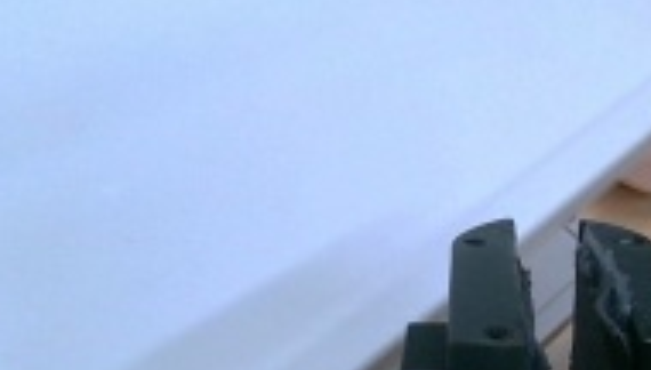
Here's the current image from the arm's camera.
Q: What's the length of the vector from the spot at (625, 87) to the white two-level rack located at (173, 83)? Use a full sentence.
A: The vector from the spot at (625, 87) to the white two-level rack located at (173, 83) has a length of 0.093 m.
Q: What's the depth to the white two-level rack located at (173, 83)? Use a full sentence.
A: In this image, the depth of the white two-level rack located at (173, 83) is roughly 0.146 m.
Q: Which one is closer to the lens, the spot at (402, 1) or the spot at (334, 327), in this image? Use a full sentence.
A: Between the spot at (334, 327) and the spot at (402, 1), the nearer to the camera turns out to be the spot at (334, 327).
